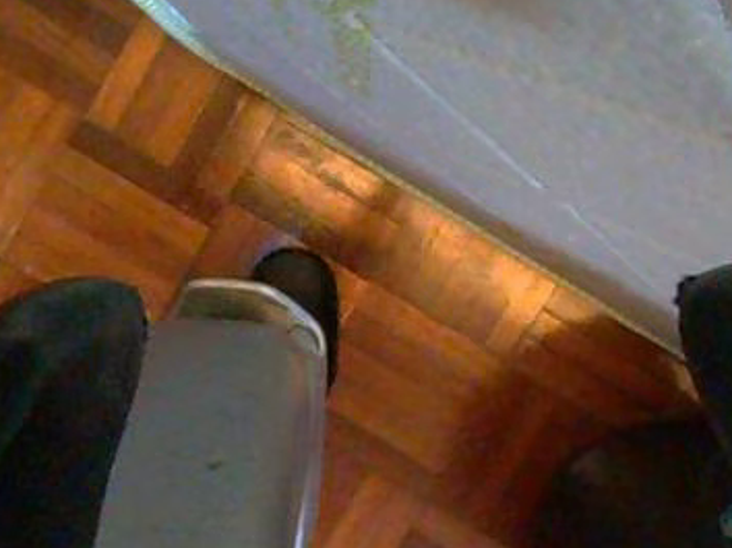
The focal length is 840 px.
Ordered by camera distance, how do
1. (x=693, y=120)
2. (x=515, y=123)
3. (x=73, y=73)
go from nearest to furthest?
(x=693, y=120) < (x=515, y=123) < (x=73, y=73)

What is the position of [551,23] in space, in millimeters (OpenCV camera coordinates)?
(29, -40, 129)

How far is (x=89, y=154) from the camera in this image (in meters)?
0.62

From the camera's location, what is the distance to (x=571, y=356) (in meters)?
0.64

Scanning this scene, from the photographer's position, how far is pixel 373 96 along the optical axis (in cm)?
25.6

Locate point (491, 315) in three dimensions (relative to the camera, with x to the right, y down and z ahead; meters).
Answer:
(0.095, 0.031, 0.634)

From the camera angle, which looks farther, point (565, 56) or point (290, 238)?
point (290, 238)

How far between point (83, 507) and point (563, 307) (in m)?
0.57

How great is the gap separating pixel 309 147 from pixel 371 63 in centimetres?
40.2

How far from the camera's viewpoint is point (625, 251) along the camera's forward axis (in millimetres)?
234

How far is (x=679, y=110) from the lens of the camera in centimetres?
13.2

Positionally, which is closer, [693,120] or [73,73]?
[693,120]

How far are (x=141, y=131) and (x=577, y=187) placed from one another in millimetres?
468

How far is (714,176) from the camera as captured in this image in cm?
15.2

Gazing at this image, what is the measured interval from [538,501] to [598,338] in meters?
0.14

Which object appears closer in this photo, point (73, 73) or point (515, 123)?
point (515, 123)

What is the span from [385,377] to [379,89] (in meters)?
0.43

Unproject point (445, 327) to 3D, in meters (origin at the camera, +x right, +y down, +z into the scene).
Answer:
(0.061, 0.040, 0.636)

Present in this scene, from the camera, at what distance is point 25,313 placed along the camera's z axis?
0.274ft

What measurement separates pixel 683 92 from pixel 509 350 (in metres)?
0.52

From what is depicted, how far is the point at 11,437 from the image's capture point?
7.1 centimetres

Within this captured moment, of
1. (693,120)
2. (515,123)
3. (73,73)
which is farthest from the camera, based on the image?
(73,73)

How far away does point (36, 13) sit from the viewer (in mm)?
605
